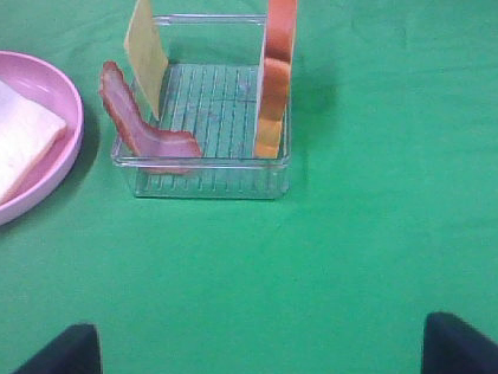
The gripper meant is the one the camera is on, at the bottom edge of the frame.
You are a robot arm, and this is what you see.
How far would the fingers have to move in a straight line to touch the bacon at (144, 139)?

39.0 centimeters

